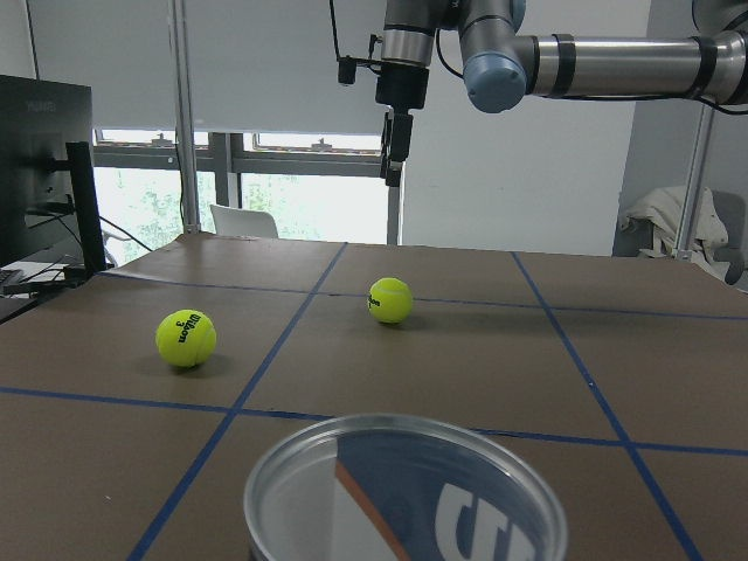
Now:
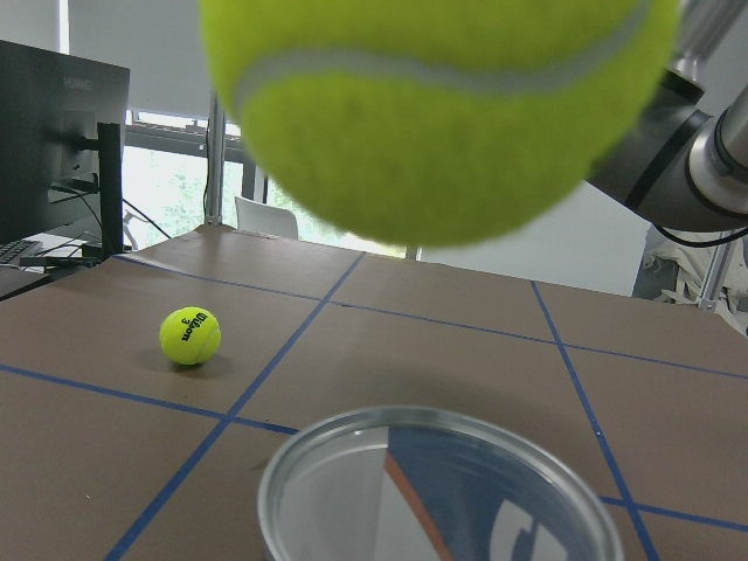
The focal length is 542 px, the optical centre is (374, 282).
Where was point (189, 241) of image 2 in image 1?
[171, 251]
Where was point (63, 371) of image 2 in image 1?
[65, 386]
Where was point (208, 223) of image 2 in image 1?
[188, 232]
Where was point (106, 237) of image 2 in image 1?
[88, 256]
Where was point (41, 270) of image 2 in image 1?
[26, 296]
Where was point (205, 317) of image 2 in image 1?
[198, 318]
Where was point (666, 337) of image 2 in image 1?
[647, 289]
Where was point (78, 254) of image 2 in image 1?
[61, 277]
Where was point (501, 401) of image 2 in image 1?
[496, 365]
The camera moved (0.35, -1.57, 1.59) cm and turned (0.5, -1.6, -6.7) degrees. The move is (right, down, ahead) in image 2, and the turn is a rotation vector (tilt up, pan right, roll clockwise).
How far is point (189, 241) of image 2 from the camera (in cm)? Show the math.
Match in image 1: (171, 251)
Lens distortion: small
Without the rotation = (171, 251) rotated by (-0.5, 1.6, 6.7) degrees = (193, 234)
Parallax in y = 234 - 241 = -7 px, too small to triangulate
Estimated depth ≈ 117.7 cm
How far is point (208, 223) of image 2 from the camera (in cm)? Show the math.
Match in image 1: (188, 232)
Lens distortion: small
Without the rotation = (188, 232) rotated by (-0.5, 1.6, 6.7) degrees = (212, 217)
Parallax in y = 217 - 223 = -6 px, too small to triangulate
Estimated depth ≈ 132.8 cm
